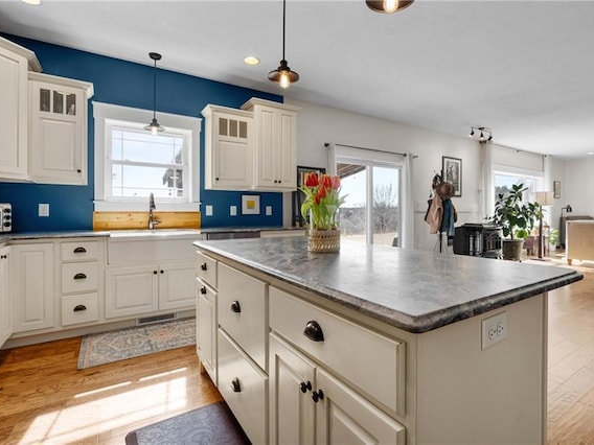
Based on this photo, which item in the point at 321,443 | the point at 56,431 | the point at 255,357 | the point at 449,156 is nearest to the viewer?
the point at 321,443

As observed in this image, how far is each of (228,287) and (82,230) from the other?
8.04ft

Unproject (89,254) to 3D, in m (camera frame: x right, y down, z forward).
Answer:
(-1.79, 0.28, 2.93)

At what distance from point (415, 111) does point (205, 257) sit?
4.33 metres

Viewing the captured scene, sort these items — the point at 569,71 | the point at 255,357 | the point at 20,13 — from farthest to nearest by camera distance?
the point at 569,71 → the point at 20,13 → the point at 255,357

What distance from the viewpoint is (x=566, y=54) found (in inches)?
123

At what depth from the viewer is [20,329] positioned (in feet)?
8.85

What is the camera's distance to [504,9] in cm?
249

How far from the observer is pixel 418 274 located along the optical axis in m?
1.12

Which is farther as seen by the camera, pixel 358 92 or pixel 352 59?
pixel 358 92

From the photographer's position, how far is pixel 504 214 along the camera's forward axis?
260 inches

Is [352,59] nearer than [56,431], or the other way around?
[56,431]

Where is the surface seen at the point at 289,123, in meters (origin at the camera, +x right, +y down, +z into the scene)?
(-0.09, -1.23, 4.09)

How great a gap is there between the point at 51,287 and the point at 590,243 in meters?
8.28

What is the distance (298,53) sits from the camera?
325cm

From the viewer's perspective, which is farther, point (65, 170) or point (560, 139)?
point (560, 139)

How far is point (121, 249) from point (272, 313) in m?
2.35

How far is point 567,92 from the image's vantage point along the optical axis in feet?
13.4

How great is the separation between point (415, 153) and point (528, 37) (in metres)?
3.15

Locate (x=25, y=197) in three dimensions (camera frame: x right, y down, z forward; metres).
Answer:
(-2.47, -0.22, 3.11)

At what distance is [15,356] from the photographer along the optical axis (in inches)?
103

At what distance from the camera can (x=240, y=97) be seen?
4156 mm

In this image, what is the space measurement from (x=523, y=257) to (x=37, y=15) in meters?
8.85
